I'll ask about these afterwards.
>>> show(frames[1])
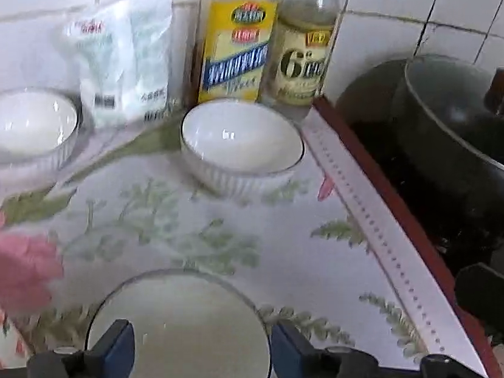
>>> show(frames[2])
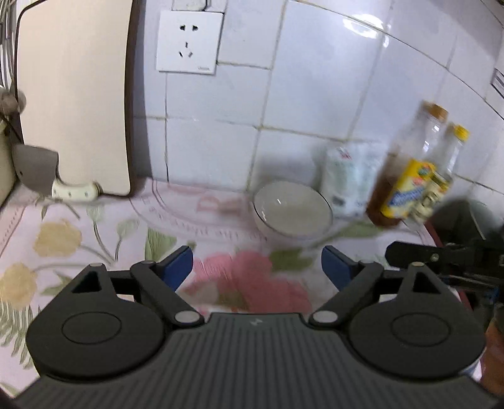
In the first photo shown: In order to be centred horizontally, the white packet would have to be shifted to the right.
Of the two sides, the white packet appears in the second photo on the right.
